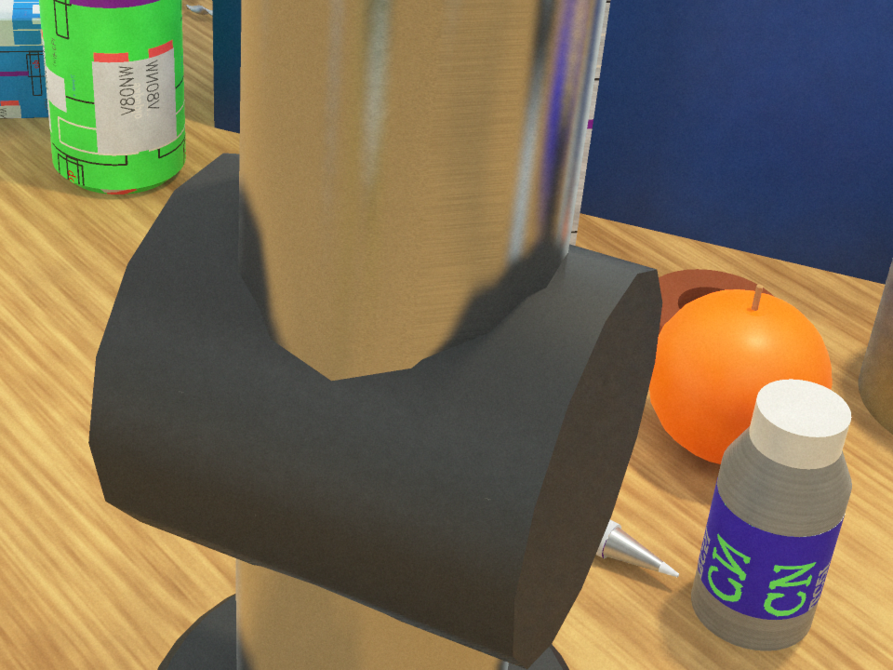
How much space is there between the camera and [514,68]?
0.29 metres

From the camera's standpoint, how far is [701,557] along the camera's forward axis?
51.8cm

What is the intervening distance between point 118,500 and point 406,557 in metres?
0.08

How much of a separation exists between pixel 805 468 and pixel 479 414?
0.639 ft

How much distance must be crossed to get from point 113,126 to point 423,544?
17.07 inches

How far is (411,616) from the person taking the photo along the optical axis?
1.117 feet

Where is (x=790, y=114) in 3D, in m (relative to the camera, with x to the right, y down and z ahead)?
(0.156, -0.100, 0.686)

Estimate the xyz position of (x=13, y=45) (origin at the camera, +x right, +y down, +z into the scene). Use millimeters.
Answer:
(-219, -146, 763)

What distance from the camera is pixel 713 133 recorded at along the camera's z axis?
70.3cm

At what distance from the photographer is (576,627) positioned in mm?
517

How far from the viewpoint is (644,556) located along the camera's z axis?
1.754ft

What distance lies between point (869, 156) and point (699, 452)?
7.49 inches

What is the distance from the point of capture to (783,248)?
0.72 meters

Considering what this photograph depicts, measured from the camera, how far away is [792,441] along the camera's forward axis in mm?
471

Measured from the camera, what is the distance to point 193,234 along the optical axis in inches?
13.55

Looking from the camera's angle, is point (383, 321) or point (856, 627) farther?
point (856, 627)

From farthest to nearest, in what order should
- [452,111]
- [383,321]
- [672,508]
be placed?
1. [672,508]
2. [383,321]
3. [452,111]

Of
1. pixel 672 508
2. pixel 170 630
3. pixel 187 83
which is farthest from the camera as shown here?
pixel 187 83

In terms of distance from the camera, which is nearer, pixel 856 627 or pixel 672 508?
pixel 856 627

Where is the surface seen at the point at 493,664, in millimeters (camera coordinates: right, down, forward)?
(12, 87, 396)

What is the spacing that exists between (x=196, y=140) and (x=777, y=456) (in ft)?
1.34

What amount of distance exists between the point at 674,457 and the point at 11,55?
402mm

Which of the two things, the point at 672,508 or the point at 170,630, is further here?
the point at 672,508
